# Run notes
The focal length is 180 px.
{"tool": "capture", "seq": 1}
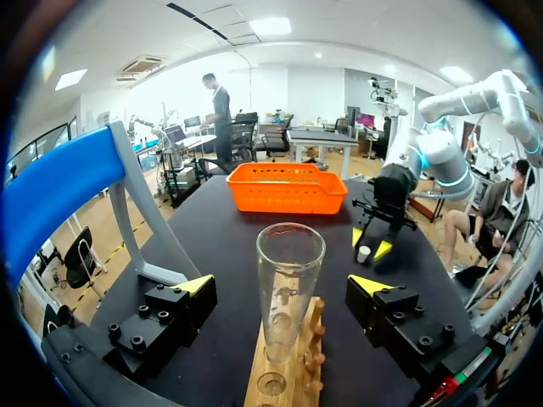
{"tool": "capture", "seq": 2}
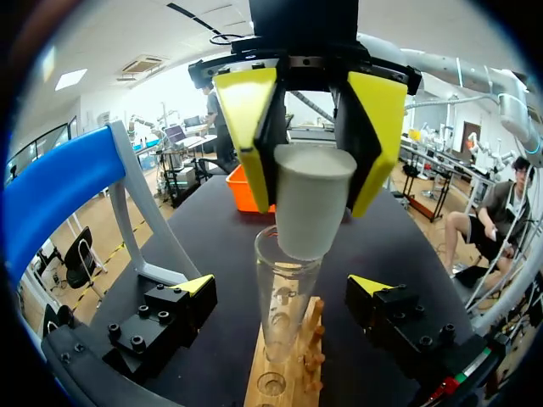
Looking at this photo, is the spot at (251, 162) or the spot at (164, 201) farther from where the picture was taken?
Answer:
the spot at (164, 201)
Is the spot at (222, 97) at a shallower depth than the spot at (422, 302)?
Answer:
yes
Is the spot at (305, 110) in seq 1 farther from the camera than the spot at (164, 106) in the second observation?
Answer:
yes
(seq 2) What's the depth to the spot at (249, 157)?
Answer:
approximately 67mm
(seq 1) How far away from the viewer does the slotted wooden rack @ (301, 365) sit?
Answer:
approximately 147mm
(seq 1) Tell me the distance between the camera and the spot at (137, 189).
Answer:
approximately 158mm
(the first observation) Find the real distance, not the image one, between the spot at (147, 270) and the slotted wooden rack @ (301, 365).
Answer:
approximately 303mm
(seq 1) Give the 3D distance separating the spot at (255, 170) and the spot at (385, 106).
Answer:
approximately 2146mm
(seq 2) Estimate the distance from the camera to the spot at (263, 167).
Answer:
approximately 68mm
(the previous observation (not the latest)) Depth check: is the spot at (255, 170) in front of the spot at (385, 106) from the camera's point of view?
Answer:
yes
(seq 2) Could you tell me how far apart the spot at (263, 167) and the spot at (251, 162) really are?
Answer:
approximately 5mm
